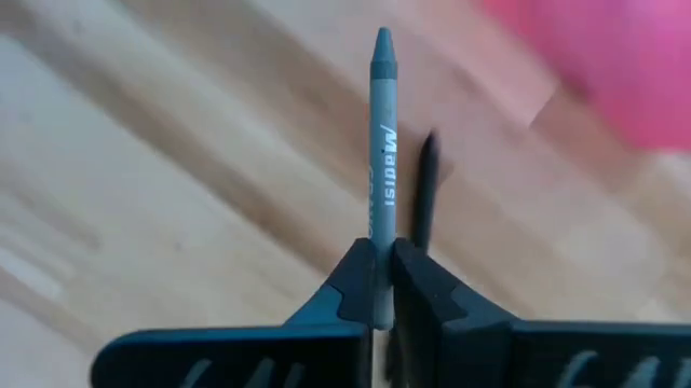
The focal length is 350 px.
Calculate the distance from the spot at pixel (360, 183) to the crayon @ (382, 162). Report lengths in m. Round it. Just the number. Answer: 0.08
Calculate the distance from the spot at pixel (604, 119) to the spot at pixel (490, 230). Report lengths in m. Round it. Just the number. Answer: 0.09
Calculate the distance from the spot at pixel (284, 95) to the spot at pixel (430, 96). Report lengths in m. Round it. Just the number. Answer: 0.08
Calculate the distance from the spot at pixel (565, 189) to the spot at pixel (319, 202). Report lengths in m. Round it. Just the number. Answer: 0.14
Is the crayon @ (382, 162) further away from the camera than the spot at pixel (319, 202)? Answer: no
